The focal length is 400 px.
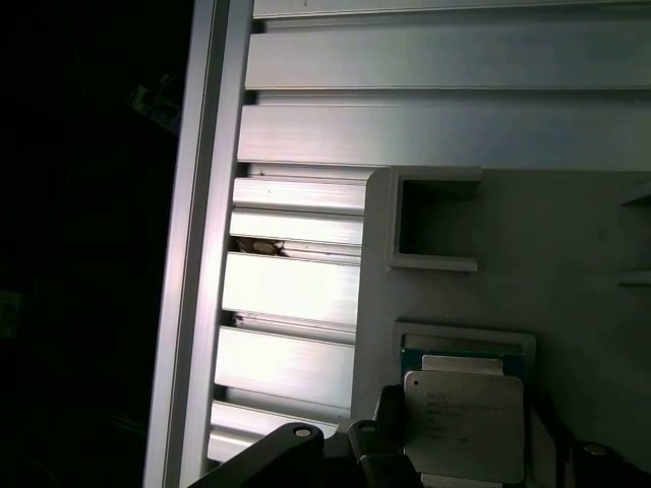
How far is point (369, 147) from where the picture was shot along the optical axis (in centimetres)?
19.1

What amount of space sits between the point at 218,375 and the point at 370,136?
0.464 ft

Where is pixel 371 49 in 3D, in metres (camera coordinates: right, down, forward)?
(0.023, -0.099, 0.195)

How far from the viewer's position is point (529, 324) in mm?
159

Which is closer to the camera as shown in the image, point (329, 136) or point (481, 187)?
point (481, 187)

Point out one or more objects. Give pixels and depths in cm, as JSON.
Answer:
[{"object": "cpu", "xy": [463, 423], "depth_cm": 11.9}]

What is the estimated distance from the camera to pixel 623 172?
152 millimetres

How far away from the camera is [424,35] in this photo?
188 mm

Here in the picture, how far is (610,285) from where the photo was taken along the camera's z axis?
5.94 inches

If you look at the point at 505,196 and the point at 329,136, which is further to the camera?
the point at 329,136

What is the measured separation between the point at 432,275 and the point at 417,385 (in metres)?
0.06

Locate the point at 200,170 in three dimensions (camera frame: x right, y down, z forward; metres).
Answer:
(-0.063, -0.042, 0.208)

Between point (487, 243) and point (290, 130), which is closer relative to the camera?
point (487, 243)

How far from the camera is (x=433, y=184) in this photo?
0.521 feet

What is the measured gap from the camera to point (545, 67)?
17.1cm

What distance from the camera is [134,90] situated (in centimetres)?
104.7

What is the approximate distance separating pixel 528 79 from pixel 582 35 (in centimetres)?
2.7

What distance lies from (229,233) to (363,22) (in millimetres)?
125
